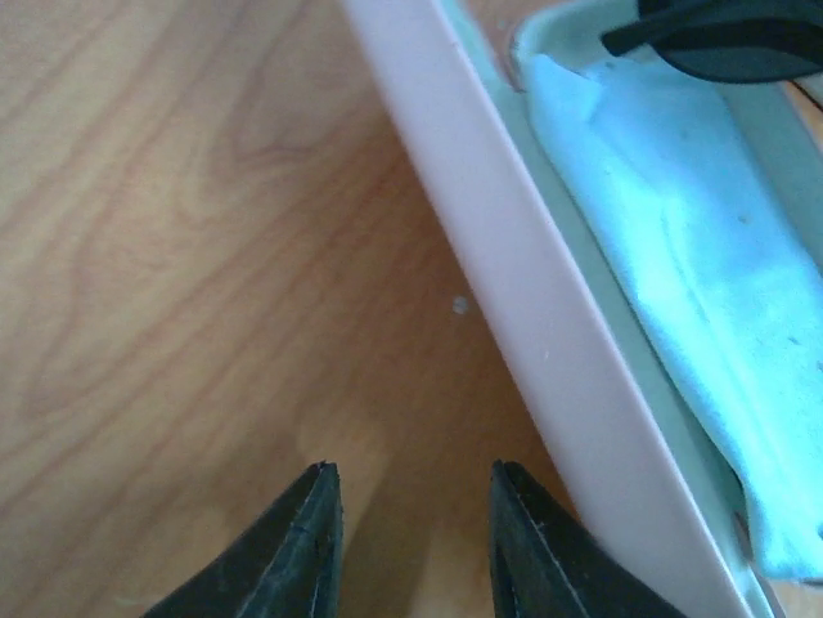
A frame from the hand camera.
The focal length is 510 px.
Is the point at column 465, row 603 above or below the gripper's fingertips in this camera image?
below
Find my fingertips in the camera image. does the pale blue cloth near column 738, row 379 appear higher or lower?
higher
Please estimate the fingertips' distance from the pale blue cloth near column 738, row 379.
0.076 m
